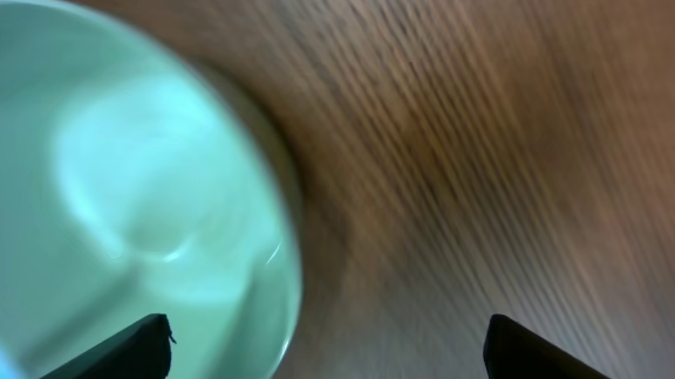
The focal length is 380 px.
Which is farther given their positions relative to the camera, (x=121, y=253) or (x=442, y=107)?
(x=121, y=253)

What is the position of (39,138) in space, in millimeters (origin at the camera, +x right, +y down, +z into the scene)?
(-107, -18, 133)

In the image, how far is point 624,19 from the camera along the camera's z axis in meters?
0.10

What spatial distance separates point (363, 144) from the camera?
122 mm

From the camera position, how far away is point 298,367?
160 millimetres

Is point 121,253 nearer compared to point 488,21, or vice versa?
point 488,21

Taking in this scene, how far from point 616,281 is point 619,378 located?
0.04 metres

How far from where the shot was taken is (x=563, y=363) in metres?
0.07

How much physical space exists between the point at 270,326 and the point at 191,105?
76 mm

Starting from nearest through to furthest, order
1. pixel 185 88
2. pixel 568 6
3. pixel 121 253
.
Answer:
1. pixel 568 6
2. pixel 185 88
3. pixel 121 253

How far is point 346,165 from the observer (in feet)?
0.41

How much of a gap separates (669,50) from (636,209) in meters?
0.04

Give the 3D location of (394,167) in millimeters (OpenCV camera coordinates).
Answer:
(18, -7, 123)

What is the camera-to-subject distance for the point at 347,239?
13.4 centimetres

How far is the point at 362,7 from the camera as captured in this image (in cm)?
10.9

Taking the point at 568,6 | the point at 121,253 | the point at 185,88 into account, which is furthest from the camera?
the point at 121,253

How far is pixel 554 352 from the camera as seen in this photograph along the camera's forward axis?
71 mm

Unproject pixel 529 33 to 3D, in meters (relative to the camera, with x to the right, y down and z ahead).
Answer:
(0.051, -0.042, 0.104)

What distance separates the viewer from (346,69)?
0.12m

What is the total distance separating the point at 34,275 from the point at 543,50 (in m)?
0.18

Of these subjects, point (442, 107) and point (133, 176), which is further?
point (133, 176)

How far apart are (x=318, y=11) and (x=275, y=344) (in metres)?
0.10

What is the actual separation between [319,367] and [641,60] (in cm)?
15.1
